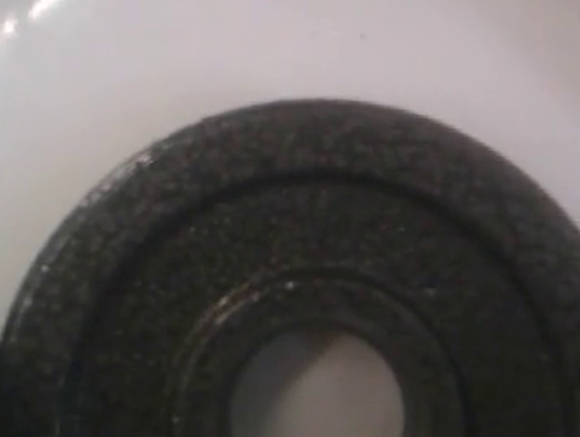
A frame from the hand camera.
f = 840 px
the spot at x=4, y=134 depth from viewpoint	14.3 cm
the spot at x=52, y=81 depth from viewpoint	14.4 cm
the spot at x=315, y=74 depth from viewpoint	14.0 cm
